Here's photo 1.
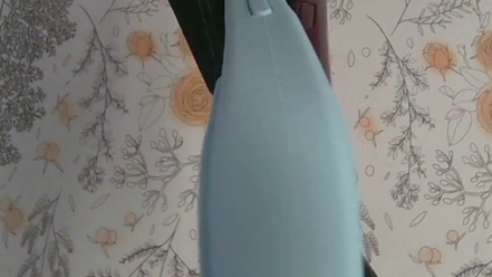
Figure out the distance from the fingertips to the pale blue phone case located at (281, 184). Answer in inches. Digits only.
1.1
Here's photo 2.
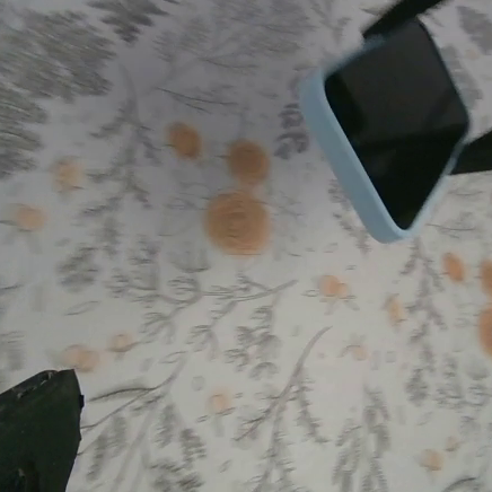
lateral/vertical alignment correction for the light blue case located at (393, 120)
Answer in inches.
1.5 right / 0.8 up
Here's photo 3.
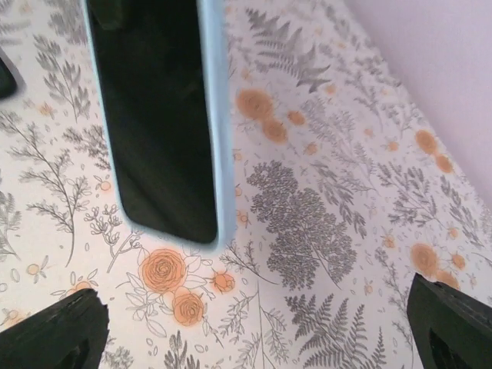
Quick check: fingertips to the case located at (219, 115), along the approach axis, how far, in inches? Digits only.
2.3
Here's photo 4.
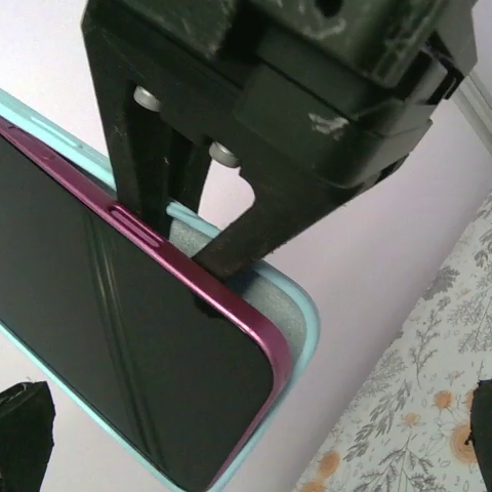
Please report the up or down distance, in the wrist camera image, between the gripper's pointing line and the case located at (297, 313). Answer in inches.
0.4 up
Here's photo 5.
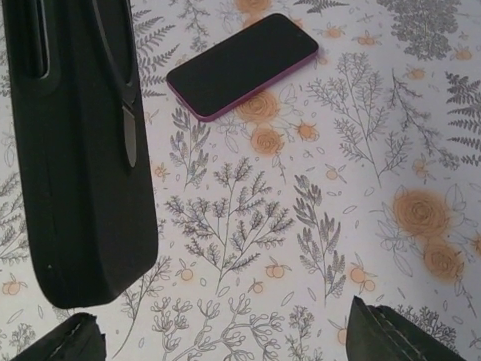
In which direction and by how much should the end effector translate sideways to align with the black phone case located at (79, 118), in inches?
1.1 left
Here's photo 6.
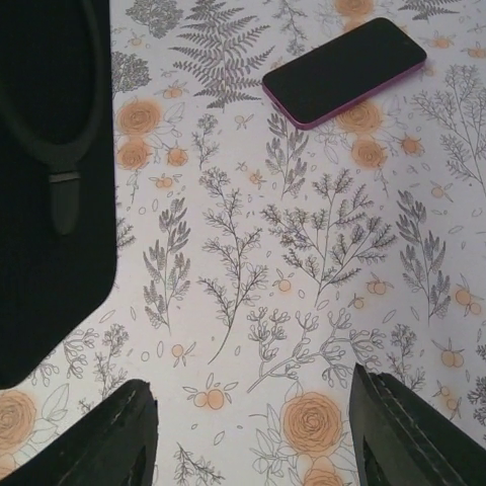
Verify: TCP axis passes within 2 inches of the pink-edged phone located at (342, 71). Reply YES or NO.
NO
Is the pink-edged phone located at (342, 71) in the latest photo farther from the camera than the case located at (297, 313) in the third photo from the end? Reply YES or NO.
YES
